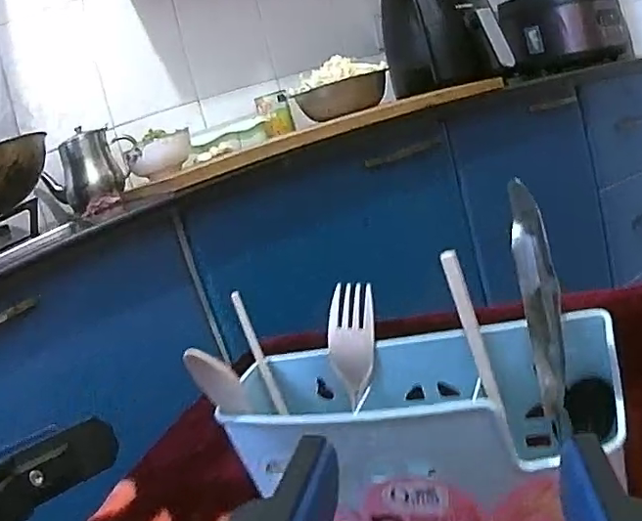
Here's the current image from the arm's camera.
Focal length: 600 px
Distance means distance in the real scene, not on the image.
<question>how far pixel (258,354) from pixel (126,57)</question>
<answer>~1.055 meters</answer>
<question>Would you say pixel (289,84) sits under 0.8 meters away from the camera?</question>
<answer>no</answer>
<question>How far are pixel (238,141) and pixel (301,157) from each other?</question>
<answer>~0.396 meters</answer>
